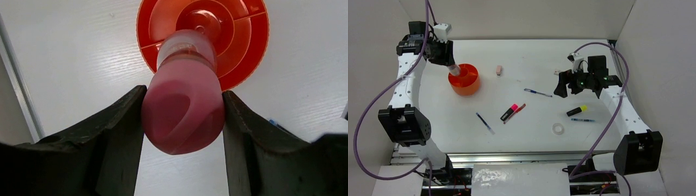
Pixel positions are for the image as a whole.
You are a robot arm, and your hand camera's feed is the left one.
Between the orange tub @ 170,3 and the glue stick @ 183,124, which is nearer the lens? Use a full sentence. The glue stick @ 183,124 and the orange tub @ 170,3 differ in depth, and the closer of them is the glue stick.
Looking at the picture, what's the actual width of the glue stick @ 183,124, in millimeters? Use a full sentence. The span of the glue stick @ 183,124 from edge to edge is 39 millimeters.
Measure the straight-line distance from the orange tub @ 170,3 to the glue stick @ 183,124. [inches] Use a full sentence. The 3D distance between the orange tub @ 170,3 and the glue stick @ 183,124 comes to 8.3 inches.
